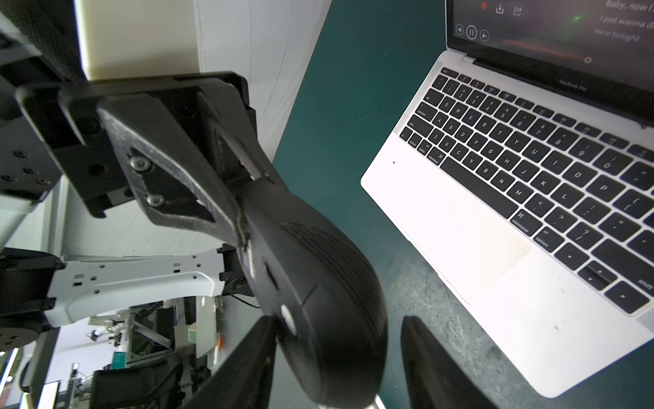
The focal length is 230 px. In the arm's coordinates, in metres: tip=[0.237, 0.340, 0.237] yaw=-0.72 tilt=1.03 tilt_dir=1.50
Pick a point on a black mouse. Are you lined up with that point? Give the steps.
Black mouse: at (326, 284)
Spot straight below the gripper: (334, 330)
Gap right in the image ≈ 0.022 m (measured in the arm's xy plane; from this camera angle, the point appears left of the landing spot)
Gap up in the image ≈ 0.019 m
Image right, in the arm's axes = (cos(yaw), sin(yaw)) = (cos(-0.72), sin(-0.72)) = (0.752, -0.659)
Image up, in the arm's axes = (-sin(yaw), cos(yaw)) = (0.659, 0.752)
Move = gap right × image right + gap up × image up = 0.022 × (0.752, -0.659) + 0.019 × (0.659, 0.752) = (0.029, 0.000) m
Target = tip + move = (0.237, 0.340) + (0.029, 0.000) = (0.266, 0.340) m
Length of the move = √(0.029² + 0.000²) = 0.029 m
Lined up (within 0.02 m)? 0.029 ≥ 0.02, so no
